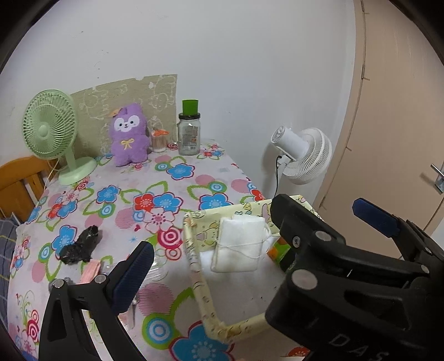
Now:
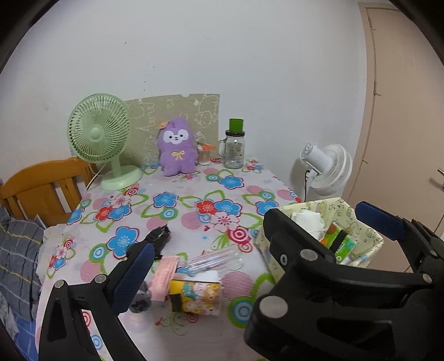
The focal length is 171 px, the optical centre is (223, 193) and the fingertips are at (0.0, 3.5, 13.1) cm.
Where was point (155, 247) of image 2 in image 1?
[84, 248]
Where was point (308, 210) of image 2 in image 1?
[245, 215]
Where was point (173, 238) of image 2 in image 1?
[103, 238]
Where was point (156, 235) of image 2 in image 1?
[85, 236]
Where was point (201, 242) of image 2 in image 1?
[128, 245]
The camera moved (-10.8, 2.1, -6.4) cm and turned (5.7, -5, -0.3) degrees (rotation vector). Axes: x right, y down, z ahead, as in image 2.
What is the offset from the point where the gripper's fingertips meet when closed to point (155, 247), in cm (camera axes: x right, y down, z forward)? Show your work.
Match in image 1: (84, 248)
Lens distortion: too large to triangulate
Depth ≈ 29.7 cm
Right of the camera ≈ -12.9 cm
Down from the camera ≈ 10.1 cm
From the fingertips = (right, down, depth) - fingertips = (-12.9, 10.1, 29.7) - (0.0, 3.5, 13.1) = (-12.9, 6.6, 16.6) cm
Between the fingers? no
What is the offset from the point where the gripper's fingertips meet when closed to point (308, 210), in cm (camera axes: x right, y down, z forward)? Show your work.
Match in image 1: (245, 215)
Lens distortion: too large to triangulate
Depth ≈ 28.7 cm
Right of the camera ≈ 15.5 cm
Down from the camera ≈ 3.1 cm
From the fingertips = (right, down, depth) - fingertips = (15.5, 3.1, 28.7) - (0.0, 3.5, 13.1) = (15.5, -0.4, 15.6) cm
Between the fingers? no
